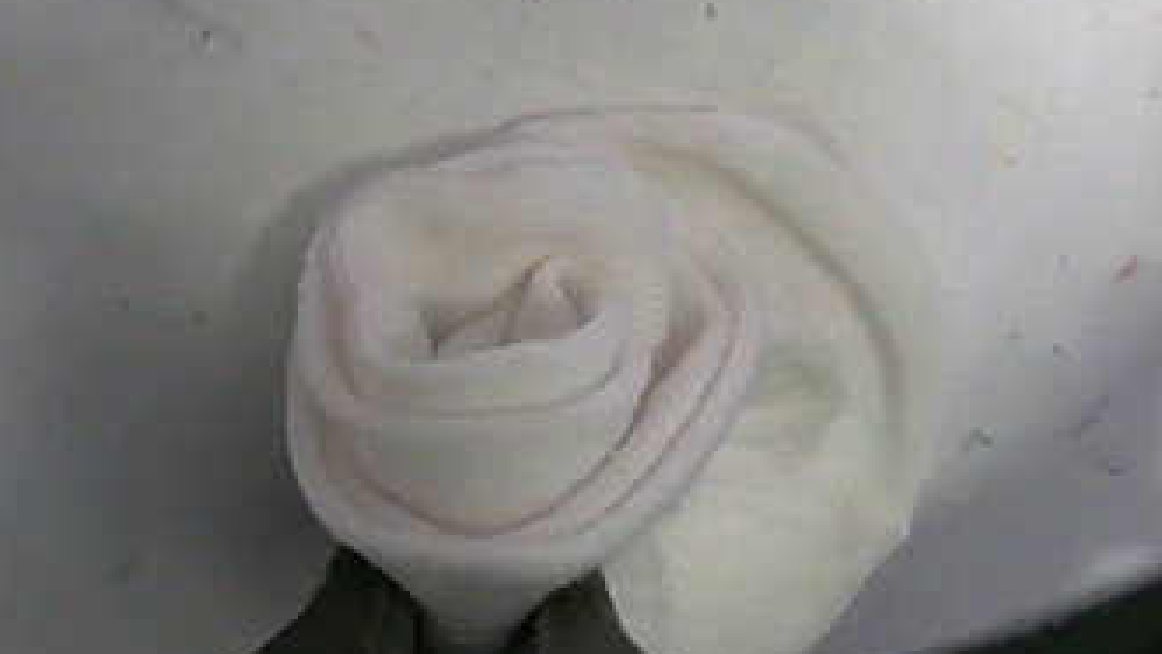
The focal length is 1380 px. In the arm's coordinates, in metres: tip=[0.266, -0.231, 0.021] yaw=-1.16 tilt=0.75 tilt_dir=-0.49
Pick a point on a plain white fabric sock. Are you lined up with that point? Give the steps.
Plain white fabric sock: pixel (624, 347)
Where the gripper would land, going straight down: (421, 483)
Offset right in the picture ≈ 0.004 m
Offset up in the picture ≈ 0.029 m
Picture right, in the arm's axes = (cos(yaw), sin(yaw)) = (cos(-1.16), sin(-1.16)) = (0.399, -0.917)
Picture up, in the arm's axes = (-sin(yaw), cos(yaw)) = (0.917, 0.399)
Move = offset right × picture right + offset up × picture up = 0.004 × (0.399, -0.917) + 0.029 × (0.917, 0.399) = (0.028, 0.008) m
Goal = tip + move = (0.266, -0.231) + (0.028, 0.008) = (0.294, -0.223) m
Length of the move = √(0.028² + 0.008²) = 0.029 m
Lined up (within 0.02 m)? 0.029 ≥ 0.02, so no
